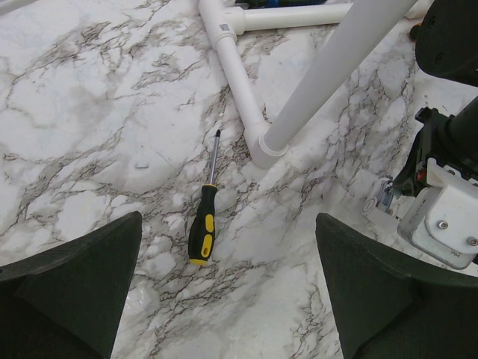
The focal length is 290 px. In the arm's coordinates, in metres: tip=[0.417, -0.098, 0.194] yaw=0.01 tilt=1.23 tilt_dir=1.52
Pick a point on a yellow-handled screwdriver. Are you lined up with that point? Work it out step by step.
Yellow-handled screwdriver: at (202, 235)
Going straight down, the gripper lands at: (206, 254)
Error right in the image ≈ -0.006 m
Error up in the image ≈ 0.019 m
Image right, in the arm's axes = (cos(yaw), sin(yaw)) = (cos(0.01), sin(0.01)) = (1.000, 0.010)
Image up, in the arm's axes = (-sin(yaw), cos(yaw)) = (-0.010, 1.000)
Move = error right × image right + error up × image up = -0.006 × (1.000, 0.010) + 0.019 × (-0.010, 1.000) = (-0.006, 0.019) m
Goal = tip + move = (0.417, -0.098) + (-0.006, 0.019) = (0.411, -0.079) m
Distance to move = √((-0.006)² + 0.019²) = 0.01992 m
Lined up (within 0.02 m)? 0.01992 < 0.02, so yes
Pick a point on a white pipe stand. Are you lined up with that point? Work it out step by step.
White pipe stand: at (369, 19)
Going straight down, the gripper lands at: (206, 254)
Error right in the image ≈ 0.067 m
Error up in the image ≈ 0.101 m
Image right, in the arm's axes = (cos(yaw), sin(yaw)) = (cos(0.01), sin(0.01)) = (1.000, 0.010)
Image up, in the arm's axes = (-sin(yaw), cos(yaw)) = (-0.010, 1.000)
Move = error right × image right + error up × image up = 0.067 × (1.000, 0.010) + 0.101 × (-0.010, 1.000) = (0.066, 0.102) m
Goal = tip + move = (0.417, -0.098) + (0.066, 0.102) = (0.483, 0.004) m
Distance to move = √(0.066² + 0.102²) = 0.121 m
Lined up (within 0.02 m)? 0.121 ≥ 0.02, so no
